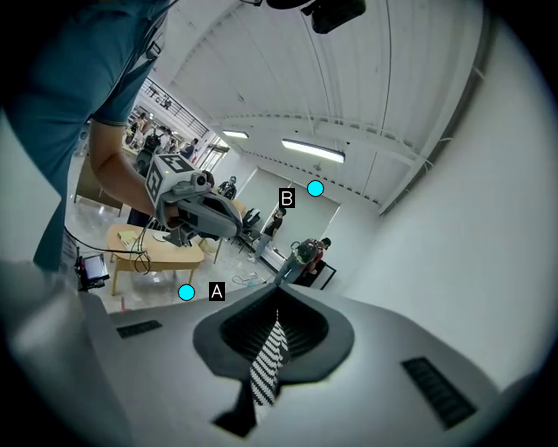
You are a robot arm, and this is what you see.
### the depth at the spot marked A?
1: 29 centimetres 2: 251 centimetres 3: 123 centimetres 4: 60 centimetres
3

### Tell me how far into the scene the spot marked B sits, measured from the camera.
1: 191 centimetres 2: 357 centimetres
2

